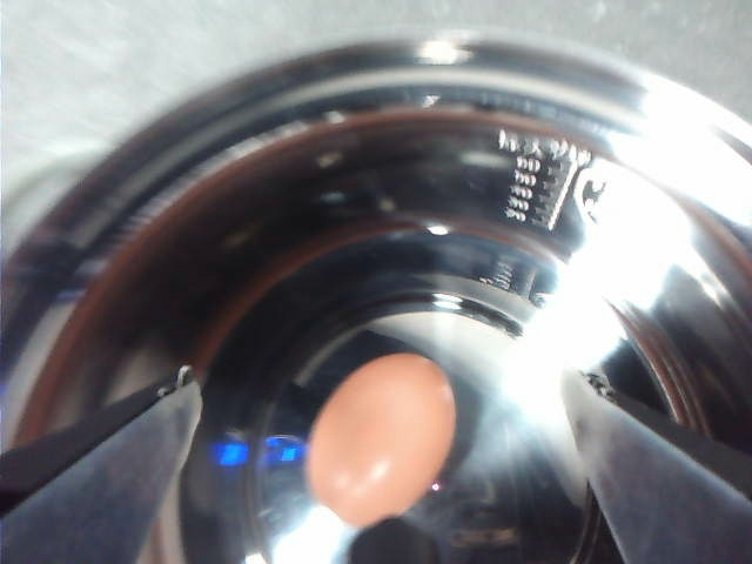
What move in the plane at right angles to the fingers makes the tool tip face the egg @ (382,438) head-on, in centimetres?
Left 0.1 centimetres, down 2.9 centimetres.
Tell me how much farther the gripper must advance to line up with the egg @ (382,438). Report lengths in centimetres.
Around 1.5 centimetres.
